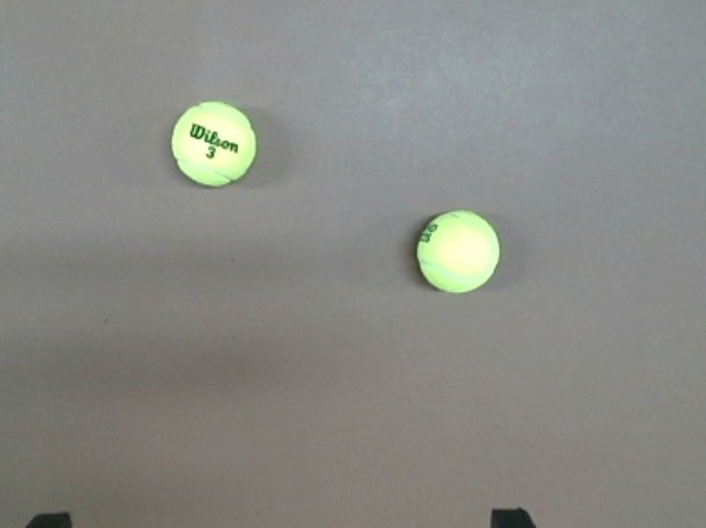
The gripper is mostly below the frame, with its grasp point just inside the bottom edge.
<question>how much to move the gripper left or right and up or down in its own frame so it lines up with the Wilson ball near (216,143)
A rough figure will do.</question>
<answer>The alignment correction needed for the Wilson ball near (216,143) in the end effector's frame is 7 cm left and 11 cm up.</answer>
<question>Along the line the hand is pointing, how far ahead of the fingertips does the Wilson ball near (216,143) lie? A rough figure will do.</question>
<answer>Roughly 41 cm ahead of the tips.</answer>
